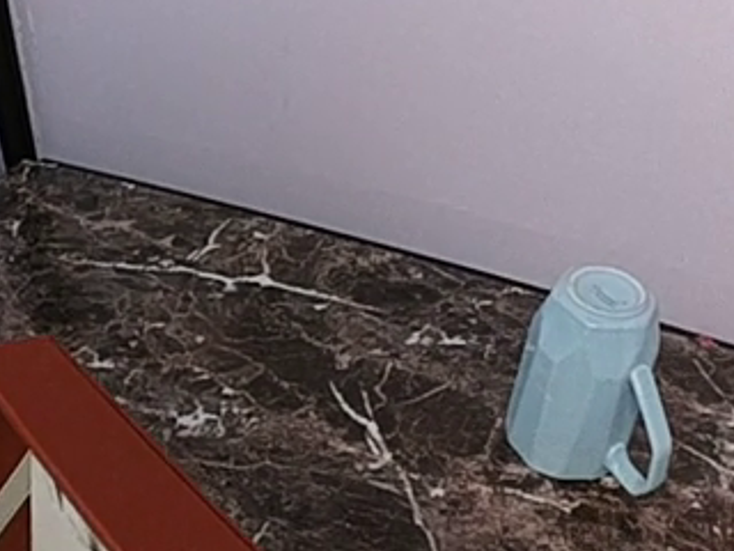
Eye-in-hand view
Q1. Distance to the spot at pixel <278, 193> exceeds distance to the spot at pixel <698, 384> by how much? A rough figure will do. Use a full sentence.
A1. The depth gap between the spot at pixel <698, 384> and the farther spot at pixel <278, 193> is 194 millimeters.

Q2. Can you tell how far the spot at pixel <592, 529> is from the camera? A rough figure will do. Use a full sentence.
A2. By my estimate, the spot at pixel <592, 529> is 429 millimeters from the camera.

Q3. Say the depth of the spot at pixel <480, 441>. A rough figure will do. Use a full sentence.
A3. The spot at pixel <480, 441> has a depth from the camera of 484 millimeters.

